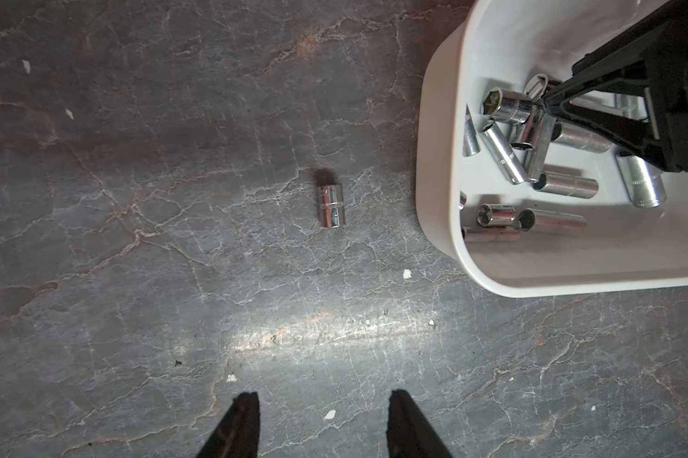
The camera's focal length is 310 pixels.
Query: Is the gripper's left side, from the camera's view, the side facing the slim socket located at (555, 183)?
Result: no
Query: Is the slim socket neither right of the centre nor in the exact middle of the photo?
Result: no
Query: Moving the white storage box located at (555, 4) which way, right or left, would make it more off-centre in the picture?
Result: right
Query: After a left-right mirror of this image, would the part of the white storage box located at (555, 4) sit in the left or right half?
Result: left
